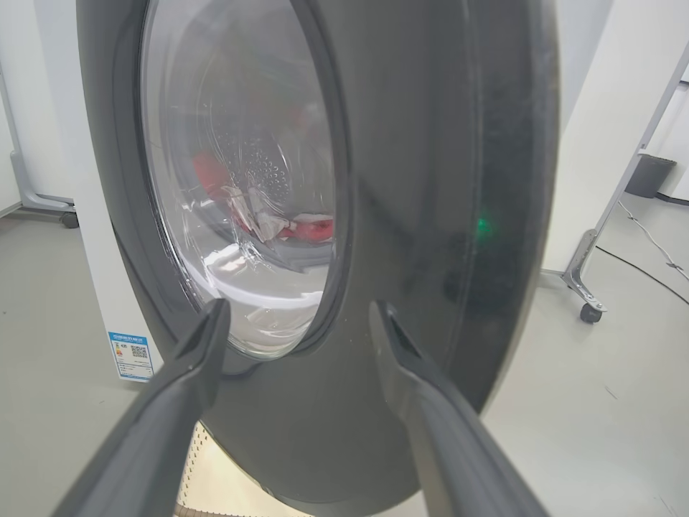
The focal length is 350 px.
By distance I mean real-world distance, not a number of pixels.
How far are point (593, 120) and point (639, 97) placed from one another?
102mm

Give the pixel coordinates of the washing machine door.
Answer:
[420, 180]

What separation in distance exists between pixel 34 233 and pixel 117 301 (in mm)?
627

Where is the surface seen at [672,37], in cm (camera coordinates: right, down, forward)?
(69.3, -46.7, 77.7)

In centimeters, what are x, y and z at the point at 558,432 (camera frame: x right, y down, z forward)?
(38.7, 31.7, 64.8)

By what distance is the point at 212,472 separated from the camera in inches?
17.00

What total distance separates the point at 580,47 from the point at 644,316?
3.388 ft

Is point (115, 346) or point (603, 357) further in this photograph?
point (603, 357)

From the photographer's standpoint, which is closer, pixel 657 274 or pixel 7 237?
pixel 7 237

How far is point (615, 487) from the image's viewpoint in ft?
1.830

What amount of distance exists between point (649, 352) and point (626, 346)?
0.050 metres

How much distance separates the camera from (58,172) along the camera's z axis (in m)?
0.920

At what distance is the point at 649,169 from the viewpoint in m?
2.232

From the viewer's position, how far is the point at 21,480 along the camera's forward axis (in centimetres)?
35.7

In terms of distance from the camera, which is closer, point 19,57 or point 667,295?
point 19,57

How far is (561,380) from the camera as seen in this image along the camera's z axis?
76.9 cm

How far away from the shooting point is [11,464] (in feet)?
1.199

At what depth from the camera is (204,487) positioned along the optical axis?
413 millimetres
